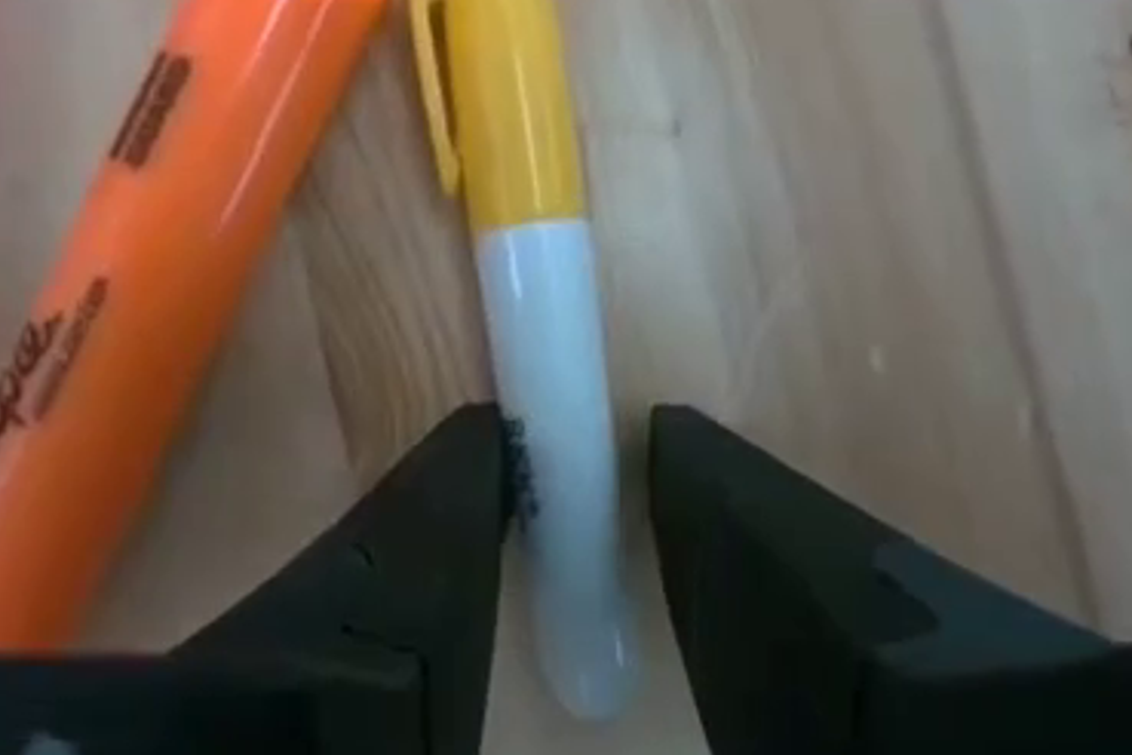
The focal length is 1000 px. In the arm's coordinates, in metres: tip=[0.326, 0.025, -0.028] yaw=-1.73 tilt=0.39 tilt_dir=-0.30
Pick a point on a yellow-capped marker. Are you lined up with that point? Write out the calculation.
Yellow-capped marker: pixel (519, 262)
Spot straight below the gripper: (573, 435)
Error right in the picture ≈ -0.008 m
Error up in the picture ≈ 0.018 m
Picture right, in the arm's axes = (cos(yaw), sin(yaw)) = (cos(-1.73), sin(-1.73)) = (-0.159, -0.987)
Picture up, in the arm's axes = (-sin(yaw), cos(yaw)) = (0.987, -0.159)
Move = error right × picture right + error up × picture up = -0.008 × (-0.159, -0.987) + 0.018 × (0.987, -0.159) = (0.019, 0.005) m
Goal = tip + move = (0.326, 0.025) + (0.019, 0.005) = (0.345, 0.030) m
Length of the move = √(0.019² + 0.005²) = 0.01965 m
Lined up (within 0.02 m)? 0.01965 < 0.02, so yes
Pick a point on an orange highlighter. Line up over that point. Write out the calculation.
Orange highlighter: pixel (121, 262)
Spot straight below the gripper: (573, 435)
Error right in the picture ≈ -0.041 m
Error up in the picture ≈ 0.018 m
Picture right, in the arm's axes = (cos(yaw), sin(yaw)) = (cos(-1.73), sin(-1.73)) = (-0.159, -0.987)
Picture up, in the arm's axes = (-sin(yaw), cos(yaw)) = (0.987, -0.159)
Move = error right × picture right + error up × picture up = -0.041 × (-0.159, -0.987) + 0.018 × (0.987, -0.159) = (0.024, 0.038) m
Goal = tip + move = (0.326, 0.025) + (0.024, 0.038) = (0.350, 0.063) m
Length of the move = √(0.024² + 0.038²) = 0.045 m
Lined up before moving (within 0.02 m)? 0.045 ≥ 0.02, so no
